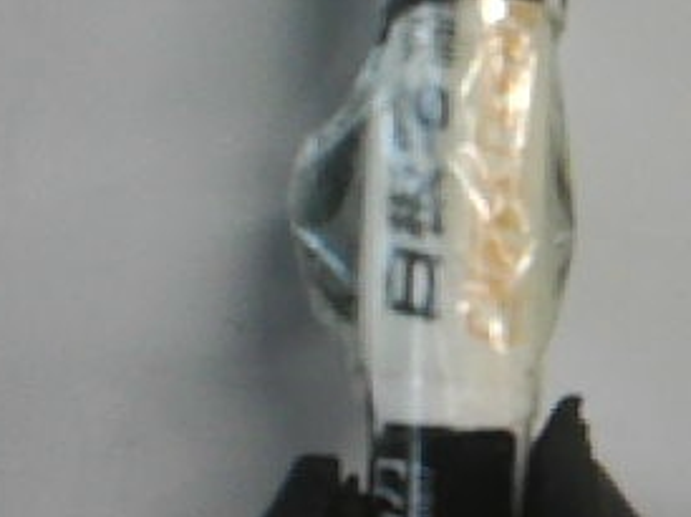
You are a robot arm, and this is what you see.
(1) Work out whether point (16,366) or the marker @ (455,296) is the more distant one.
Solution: point (16,366)
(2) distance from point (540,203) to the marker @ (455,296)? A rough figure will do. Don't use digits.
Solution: eleven millimetres
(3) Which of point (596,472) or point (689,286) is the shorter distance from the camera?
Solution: point (596,472)
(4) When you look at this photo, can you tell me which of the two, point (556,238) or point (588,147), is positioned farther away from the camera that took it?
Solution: point (588,147)
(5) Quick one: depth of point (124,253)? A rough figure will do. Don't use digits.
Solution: one hundred thirty-eight millimetres
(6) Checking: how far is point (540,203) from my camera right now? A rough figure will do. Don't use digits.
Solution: one hundred seven millimetres
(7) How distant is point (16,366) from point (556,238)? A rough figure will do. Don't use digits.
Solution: sixty-five millimetres
